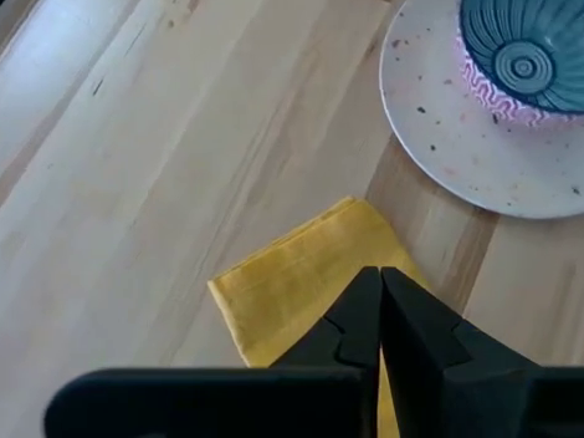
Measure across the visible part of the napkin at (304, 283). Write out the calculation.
True span ≈ 11.4 cm
Edges: (227, 322), (396, 237)
Apparent span = √((396 − 227)² + (322 − 237)²) = 189 px
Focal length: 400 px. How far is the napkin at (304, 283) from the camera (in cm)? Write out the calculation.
Depth = focal length × true span / apparent span = 400 × 11.4 / 189 = 24.1 cm
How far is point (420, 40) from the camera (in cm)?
29.8
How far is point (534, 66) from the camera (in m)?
0.28
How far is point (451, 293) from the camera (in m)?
0.26
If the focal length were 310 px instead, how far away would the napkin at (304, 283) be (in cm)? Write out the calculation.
Depth = focal length × true span / apparent span = 310 × 11.4 / 189 = 18.7 cm
